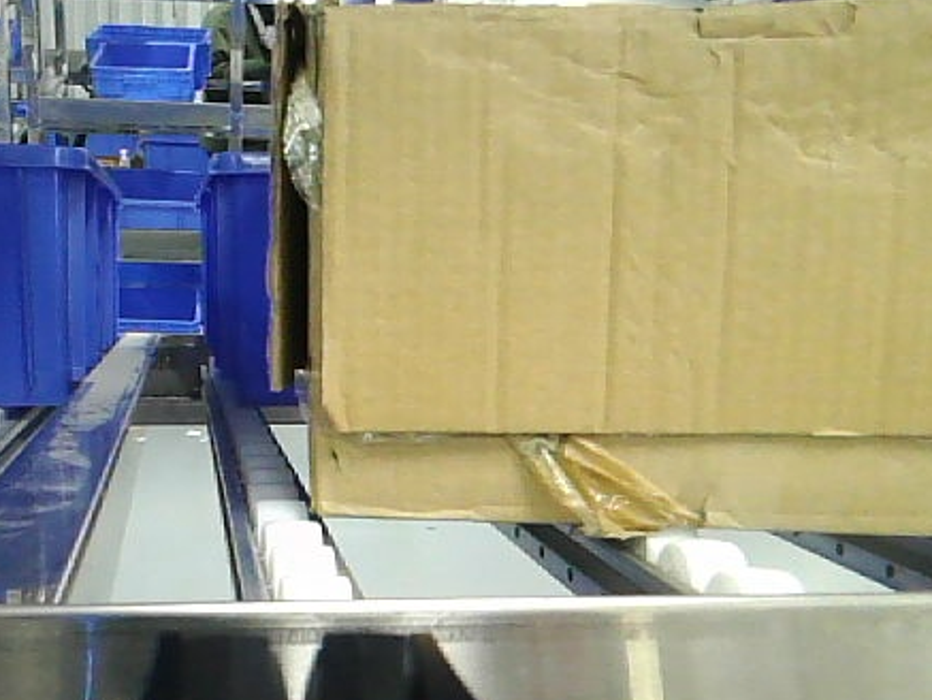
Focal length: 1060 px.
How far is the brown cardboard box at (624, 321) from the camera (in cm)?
38.7
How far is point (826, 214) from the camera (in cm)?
38.8
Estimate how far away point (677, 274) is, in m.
0.39
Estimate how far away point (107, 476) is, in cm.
38.5
